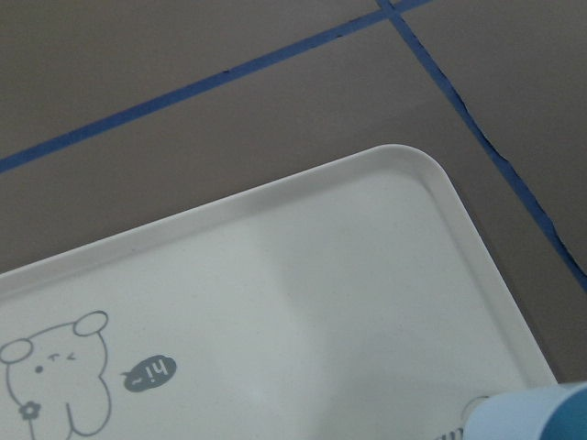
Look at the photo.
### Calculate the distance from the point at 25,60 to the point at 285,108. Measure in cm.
Approx. 18.5 centimetres.

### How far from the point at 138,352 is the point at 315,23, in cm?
Approx. 25.6 centimetres.

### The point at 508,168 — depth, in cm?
Approx. 28.6 centimetres.

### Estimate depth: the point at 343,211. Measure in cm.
Approx. 27.0 centimetres.

